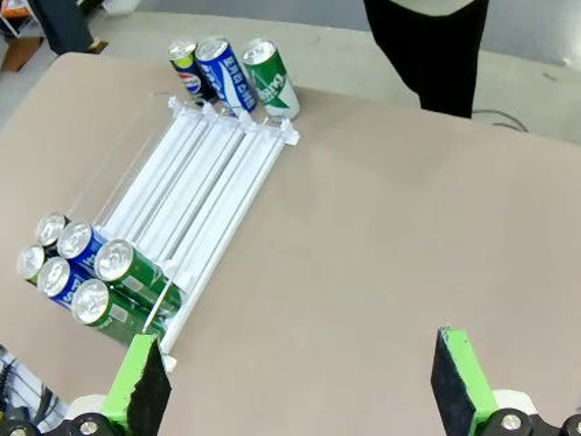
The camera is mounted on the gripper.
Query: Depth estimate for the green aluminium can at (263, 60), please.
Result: About 65.4 centimetres.
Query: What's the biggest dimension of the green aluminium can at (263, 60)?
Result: About 12.7 centimetres.
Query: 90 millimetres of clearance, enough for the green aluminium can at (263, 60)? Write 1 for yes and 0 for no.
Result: 1
